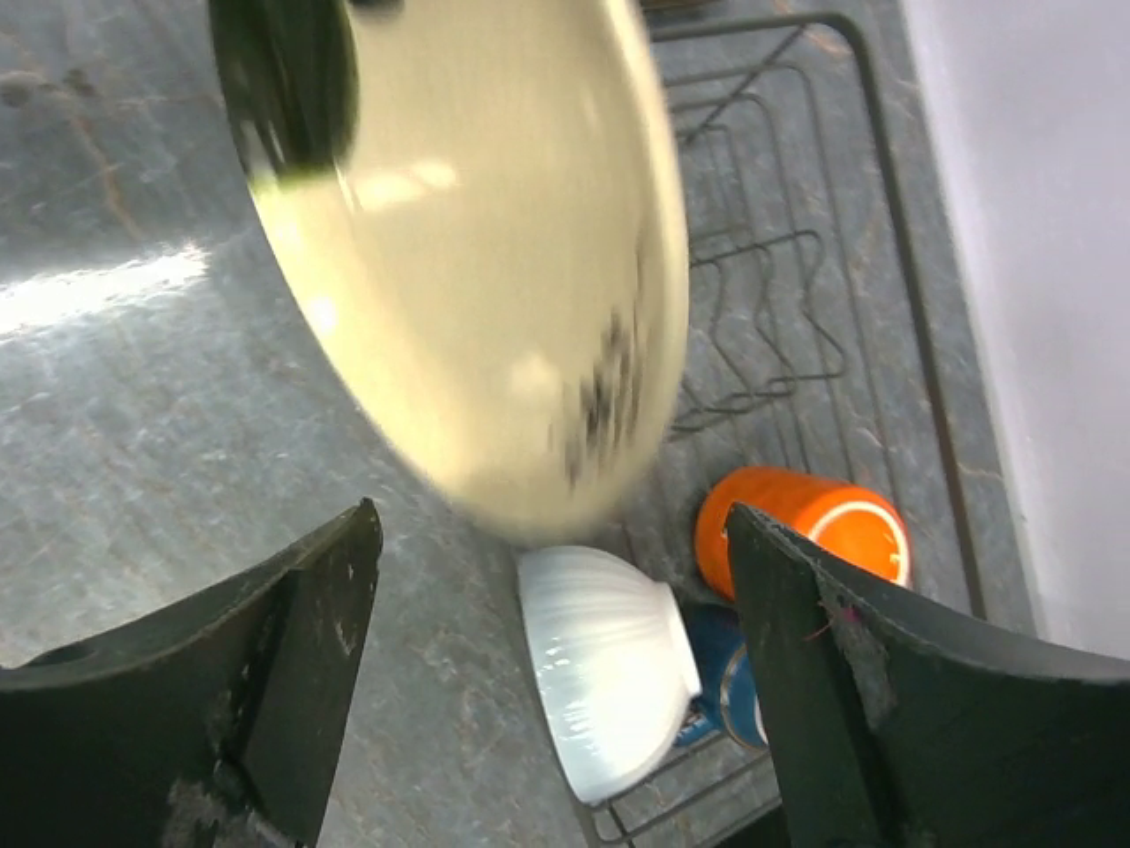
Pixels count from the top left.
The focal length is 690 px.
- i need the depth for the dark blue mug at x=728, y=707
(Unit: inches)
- 13.9 inches.
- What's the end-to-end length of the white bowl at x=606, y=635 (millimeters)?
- 101 millimeters.
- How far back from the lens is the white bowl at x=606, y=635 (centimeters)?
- 29.1 centimeters.
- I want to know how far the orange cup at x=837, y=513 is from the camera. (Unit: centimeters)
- 34.6 centimeters.
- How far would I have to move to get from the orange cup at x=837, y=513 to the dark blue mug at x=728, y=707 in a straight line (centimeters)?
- 11.4 centimeters.
